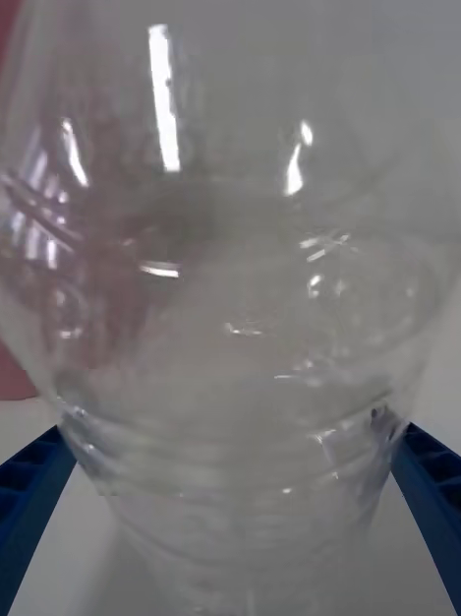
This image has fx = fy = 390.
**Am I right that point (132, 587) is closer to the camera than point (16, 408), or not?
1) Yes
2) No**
1

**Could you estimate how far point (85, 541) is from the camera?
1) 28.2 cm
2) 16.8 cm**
2

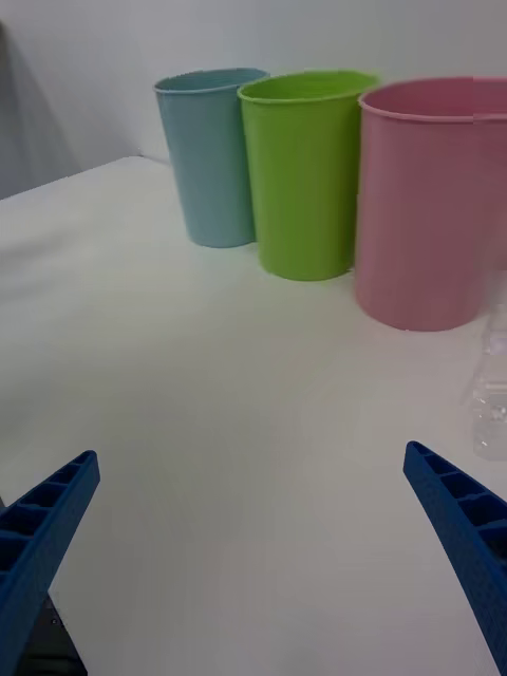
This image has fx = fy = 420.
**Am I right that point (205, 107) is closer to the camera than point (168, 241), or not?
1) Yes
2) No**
1

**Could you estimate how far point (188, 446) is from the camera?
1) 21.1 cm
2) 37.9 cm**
2

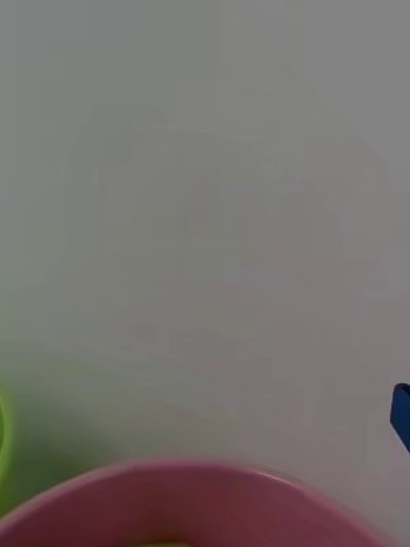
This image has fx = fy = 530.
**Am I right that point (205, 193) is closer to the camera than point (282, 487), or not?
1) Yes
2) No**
2

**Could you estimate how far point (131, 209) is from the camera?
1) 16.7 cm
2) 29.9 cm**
2

